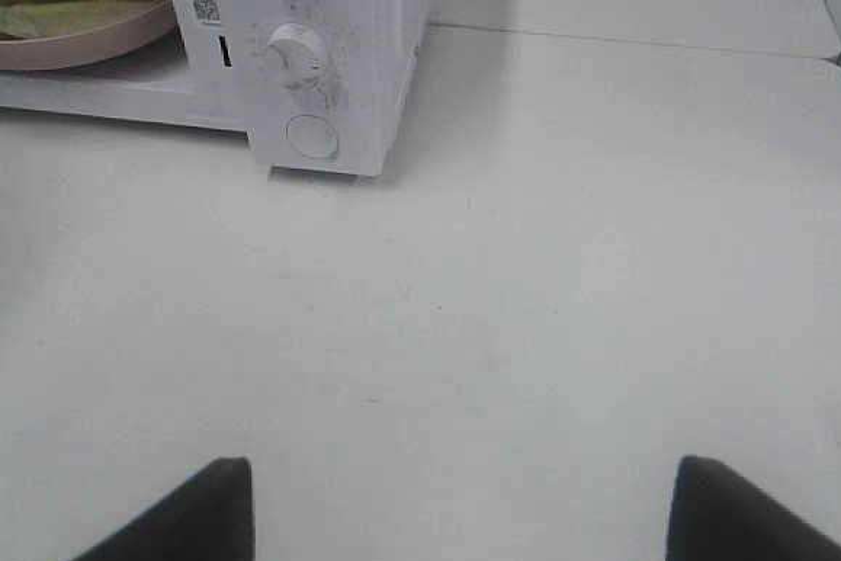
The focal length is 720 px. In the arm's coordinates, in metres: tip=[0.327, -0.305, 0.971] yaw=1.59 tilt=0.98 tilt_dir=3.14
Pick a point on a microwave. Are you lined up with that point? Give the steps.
Microwave: pixel (308, 76)
Going straight down, the gripper lands: below the picture
Gap right in the picture ~ -0.084 m
Gap up in the picture ~ 0.334 m
Picture right, in the arm's axes = (cos(yaw), sin(yaw)) = (cos(1.59), sin(1.59)) = (-0.019, 1.000)
Picture up, in the arm's axes = (-sin(yaw), cos(yaw)) = (-1.000, -0.019)
Move = gap right * picture right + gap up * picture up = -0.084 * (-0.019, 1.000) + 0.334 * (-1.000, -0.019) = (-0.332, -0.090) m
Target = tip + move = (0.327, -0.305) + (-0.332, -0.090) = (-0.005, -0.395) m
Distance to move = sqrt((-0.332)**2 + (-0.090)**2) = 0.344 m
Lined up (within 0.02 m)? 0.344 >= 0.02, so no
